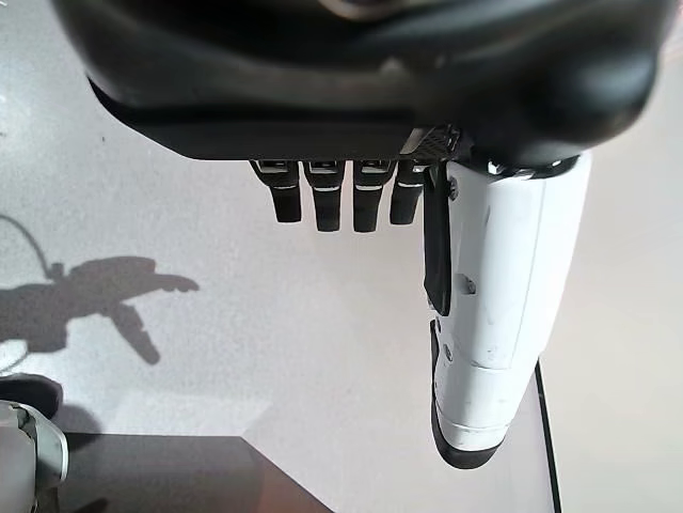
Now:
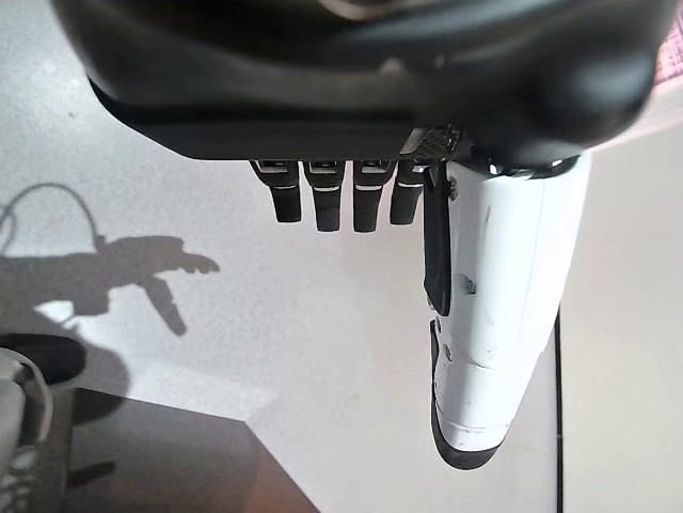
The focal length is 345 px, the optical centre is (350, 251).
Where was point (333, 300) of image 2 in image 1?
[315, 299]
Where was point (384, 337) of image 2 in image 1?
[370, 328]
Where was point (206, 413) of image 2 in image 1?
[199, 435]
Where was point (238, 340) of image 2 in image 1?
[222, 354]
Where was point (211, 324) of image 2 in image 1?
[191, 341]
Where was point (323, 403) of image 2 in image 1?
[319, 404]
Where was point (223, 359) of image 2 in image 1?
[209, 376]
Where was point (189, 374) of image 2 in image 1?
[174, 398]
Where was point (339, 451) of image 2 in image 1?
[342, 449]
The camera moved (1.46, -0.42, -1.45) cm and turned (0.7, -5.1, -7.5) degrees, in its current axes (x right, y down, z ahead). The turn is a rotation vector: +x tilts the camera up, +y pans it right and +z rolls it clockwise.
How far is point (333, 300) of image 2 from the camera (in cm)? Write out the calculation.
Match in image 1: (315, 299)
Lens distortion: small
Without the rotation = (315, 299) rotated by (-0.7, 5.1, 7.5) degrees = (340, 300)
Shift in x = 340 − 333 = 7 px, too small to triangulate
Depth ≈ 75.0 cm
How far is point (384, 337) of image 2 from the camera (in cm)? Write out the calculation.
Match in image 1: (370, 328)
Lens distortion: small
Without the rotation = (370, 328) rotated by (-0.7, 5.1, 7.5) degrees = (390, 337)
Shift in x = 390 − 384 = 6 px, too small to triangulate
Depth ≈ 83.3 cm
